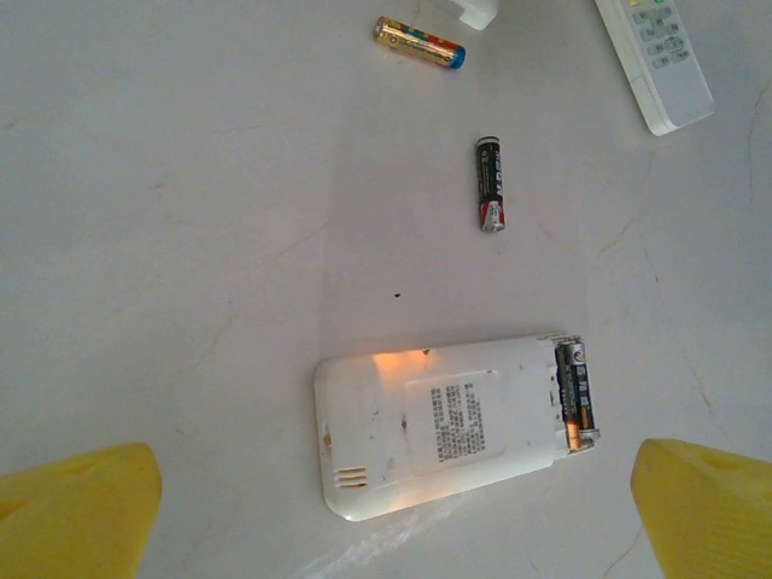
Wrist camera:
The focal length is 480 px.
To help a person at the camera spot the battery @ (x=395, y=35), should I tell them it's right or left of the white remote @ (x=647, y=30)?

Left

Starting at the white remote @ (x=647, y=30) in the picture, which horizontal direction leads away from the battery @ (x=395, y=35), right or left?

Right

